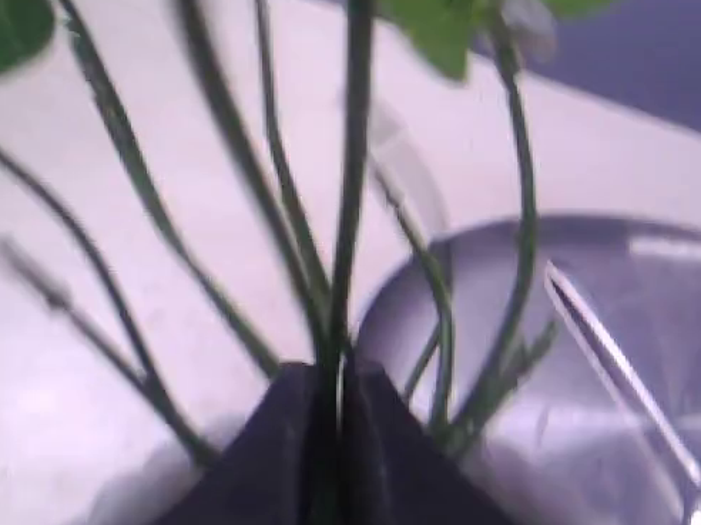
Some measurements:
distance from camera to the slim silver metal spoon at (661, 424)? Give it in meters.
0.282 meters
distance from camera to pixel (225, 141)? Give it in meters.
0.455 meters
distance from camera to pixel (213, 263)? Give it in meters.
0.351 meters
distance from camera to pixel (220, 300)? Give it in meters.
0.329 meters
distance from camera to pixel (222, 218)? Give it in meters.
0.383 meters
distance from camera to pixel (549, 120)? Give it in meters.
0.499 meters
